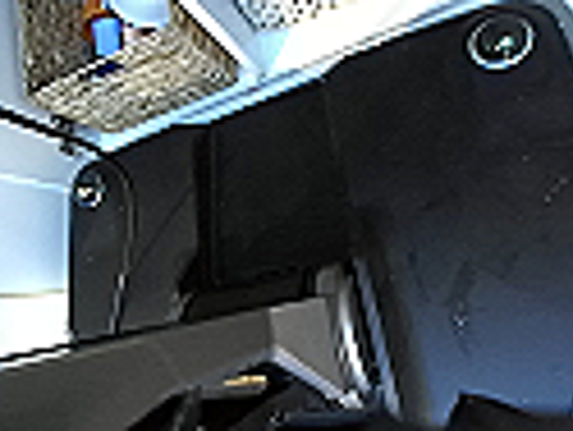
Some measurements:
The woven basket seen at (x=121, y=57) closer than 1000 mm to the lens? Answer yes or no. yes
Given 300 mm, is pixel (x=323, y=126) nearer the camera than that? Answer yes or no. no
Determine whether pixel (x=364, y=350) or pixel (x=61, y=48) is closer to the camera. pixel (x=364, y=350)
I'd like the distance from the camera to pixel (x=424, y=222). 400 mm
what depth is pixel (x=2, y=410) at 103 mm
